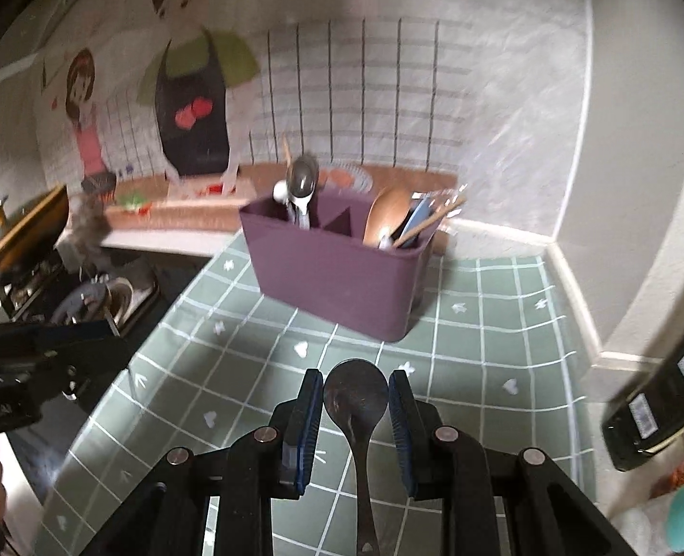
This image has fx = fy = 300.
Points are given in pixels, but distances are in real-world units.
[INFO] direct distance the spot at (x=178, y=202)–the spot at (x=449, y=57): 49.3 cm
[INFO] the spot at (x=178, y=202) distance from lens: 48.1 cm
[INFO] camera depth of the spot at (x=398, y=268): 21.9 cm
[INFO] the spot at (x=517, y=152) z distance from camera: 28.2 cm
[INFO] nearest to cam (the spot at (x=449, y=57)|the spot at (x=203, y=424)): the spot at (x=203, y=424)
